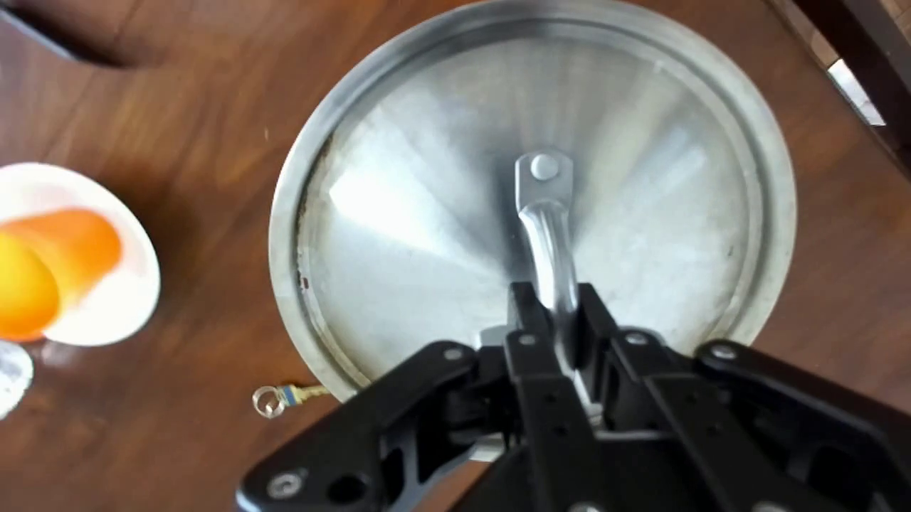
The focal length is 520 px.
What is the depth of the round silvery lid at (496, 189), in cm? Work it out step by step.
True span ~ 17.6 cm
Endpoints: (271, 220), (785, 150)
Span in pixels = sqrt((785 - 271)**2 + (220 - 150)**2) = 519 px
Distance = focal length * true span / span in pixels = 520 * 17.6 / 519 = 17.6 cm
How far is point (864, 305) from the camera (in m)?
0.433
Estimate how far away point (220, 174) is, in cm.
39.3
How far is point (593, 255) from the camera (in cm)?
17.5
